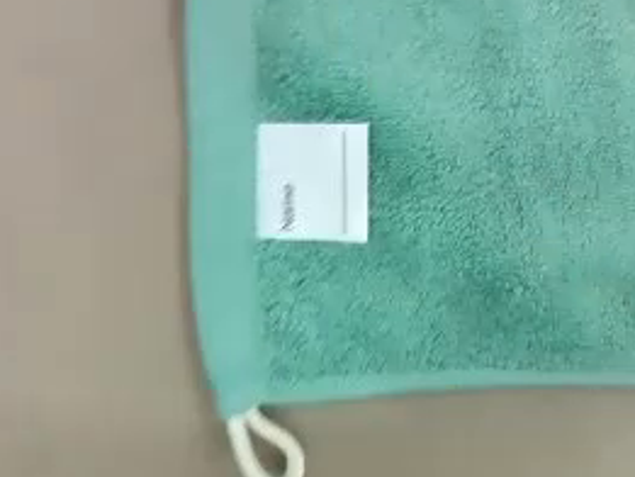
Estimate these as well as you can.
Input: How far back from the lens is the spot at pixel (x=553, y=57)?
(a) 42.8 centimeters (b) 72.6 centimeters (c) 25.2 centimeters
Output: (c) 25.2 centimeters
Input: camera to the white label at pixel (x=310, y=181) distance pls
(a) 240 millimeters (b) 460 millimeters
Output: (a) 240 millimeters
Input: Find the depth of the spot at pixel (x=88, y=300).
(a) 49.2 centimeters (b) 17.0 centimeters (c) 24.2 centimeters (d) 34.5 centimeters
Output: (c) 24.2 centimeters
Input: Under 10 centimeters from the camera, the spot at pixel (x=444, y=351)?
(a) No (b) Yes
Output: (a) No
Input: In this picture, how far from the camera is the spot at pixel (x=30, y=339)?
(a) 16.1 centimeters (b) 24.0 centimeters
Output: (b) 24.0 centimeters
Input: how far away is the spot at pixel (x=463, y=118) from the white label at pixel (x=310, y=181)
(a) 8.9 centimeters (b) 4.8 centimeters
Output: (b) 4.8 centimeters
